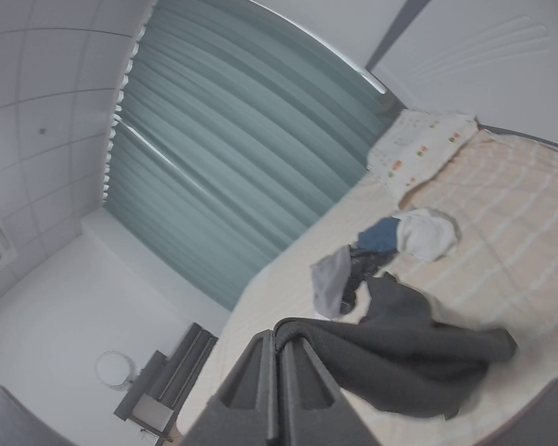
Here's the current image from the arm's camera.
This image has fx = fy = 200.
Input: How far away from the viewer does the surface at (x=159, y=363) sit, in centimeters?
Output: 197.1 cm
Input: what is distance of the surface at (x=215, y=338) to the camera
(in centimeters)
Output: 260.2 cm
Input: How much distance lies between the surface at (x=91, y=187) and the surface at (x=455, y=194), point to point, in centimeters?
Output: 366.7 cm
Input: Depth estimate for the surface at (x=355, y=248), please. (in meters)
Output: 0.677 m
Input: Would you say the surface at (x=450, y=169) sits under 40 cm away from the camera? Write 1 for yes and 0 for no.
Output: 0
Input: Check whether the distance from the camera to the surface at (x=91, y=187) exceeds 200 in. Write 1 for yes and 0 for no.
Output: 0
